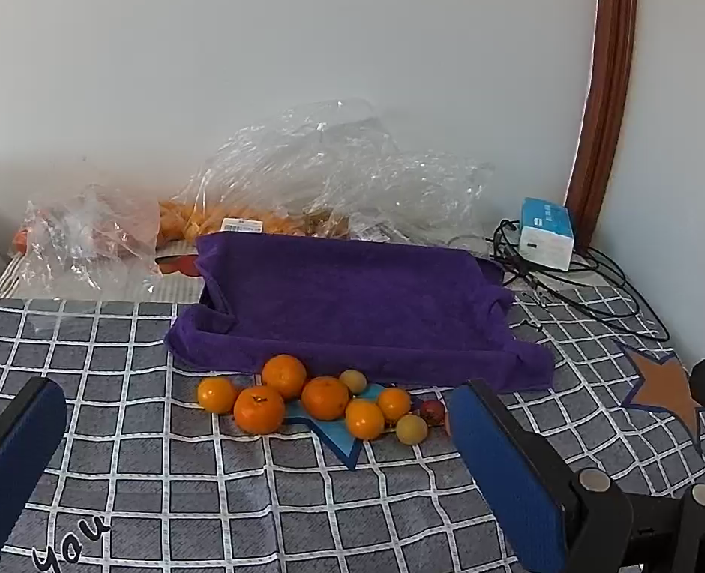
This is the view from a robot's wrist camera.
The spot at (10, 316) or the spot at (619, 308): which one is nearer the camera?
The nearer one is the spot at (10, 316).
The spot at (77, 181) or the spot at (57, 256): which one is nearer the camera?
The nearer one is the spot at (57, 256).
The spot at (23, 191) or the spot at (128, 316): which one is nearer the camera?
The nearer one is the spot at (128, 316).
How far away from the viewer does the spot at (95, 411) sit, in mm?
The camera is 347 mm from the spot at (95, 411).
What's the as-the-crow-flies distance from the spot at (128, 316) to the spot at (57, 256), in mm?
I get 122 mm.
